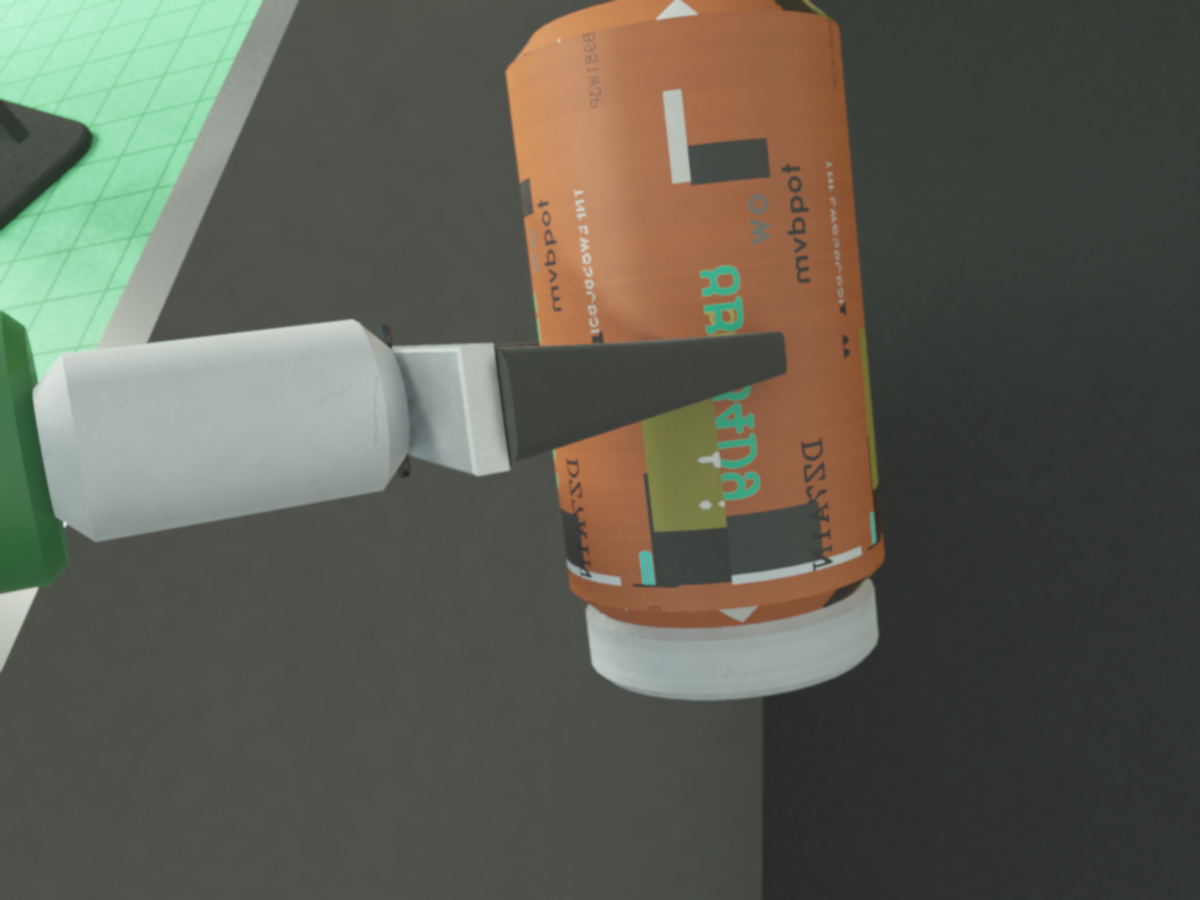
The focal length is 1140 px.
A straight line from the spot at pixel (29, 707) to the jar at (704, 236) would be 21.7 centimetres long.
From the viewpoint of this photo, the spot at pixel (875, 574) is 134.6 centimetres away.
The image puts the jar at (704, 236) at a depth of 21.3 centimetres.
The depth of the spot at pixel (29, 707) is 29.8 centimetres.
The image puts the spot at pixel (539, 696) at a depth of 64.2 centimetres.
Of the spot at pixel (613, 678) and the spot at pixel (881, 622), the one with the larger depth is the spot at pixel (881, 622).
